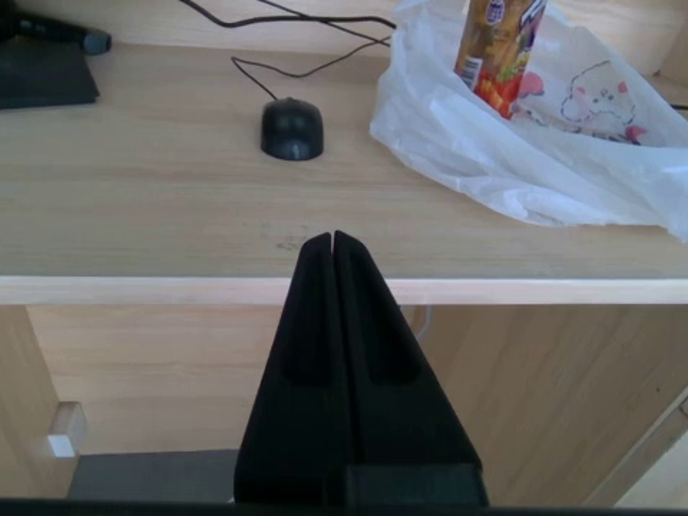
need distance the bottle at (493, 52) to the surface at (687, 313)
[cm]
About 26.8 cm apart.
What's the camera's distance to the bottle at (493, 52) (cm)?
About 42.2 cm.
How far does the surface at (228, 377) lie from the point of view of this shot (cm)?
Close to 98.5 cm.
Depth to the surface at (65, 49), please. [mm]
Roughly 502 mm from the viewpoint.
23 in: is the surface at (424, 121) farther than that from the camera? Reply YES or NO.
NO
